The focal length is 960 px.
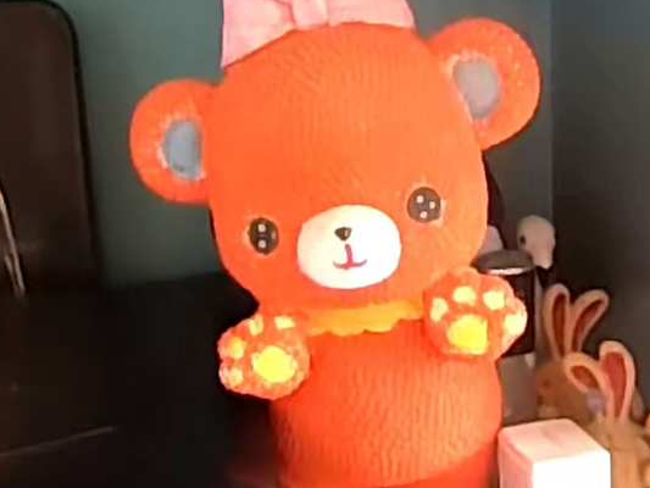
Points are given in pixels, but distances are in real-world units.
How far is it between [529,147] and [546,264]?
4.17 inches

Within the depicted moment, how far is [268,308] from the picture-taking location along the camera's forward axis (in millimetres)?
363

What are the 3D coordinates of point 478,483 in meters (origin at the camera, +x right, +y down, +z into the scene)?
(0.065, 0.102, 0.411)

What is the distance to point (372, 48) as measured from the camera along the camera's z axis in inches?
13.40

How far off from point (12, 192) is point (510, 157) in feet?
0.98

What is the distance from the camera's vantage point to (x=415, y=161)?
1.100 feet

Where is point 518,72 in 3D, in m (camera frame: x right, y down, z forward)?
(0.071, -0.063, 0.352)

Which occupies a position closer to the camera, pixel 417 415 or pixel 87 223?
pixel 417 415

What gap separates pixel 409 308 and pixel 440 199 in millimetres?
51

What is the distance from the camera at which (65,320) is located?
55.4 centimetres

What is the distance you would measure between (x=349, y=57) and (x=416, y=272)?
80 mm

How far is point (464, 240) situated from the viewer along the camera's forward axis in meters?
0.35

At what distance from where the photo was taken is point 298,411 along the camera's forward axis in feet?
1.25

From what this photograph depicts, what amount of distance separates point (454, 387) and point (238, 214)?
110mm

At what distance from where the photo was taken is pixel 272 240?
338mm

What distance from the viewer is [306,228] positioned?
32.8 cm

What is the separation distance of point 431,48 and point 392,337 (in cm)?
10.9

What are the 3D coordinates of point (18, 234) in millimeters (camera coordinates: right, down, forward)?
(-175, -5, 546)

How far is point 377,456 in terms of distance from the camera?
1.235 ft
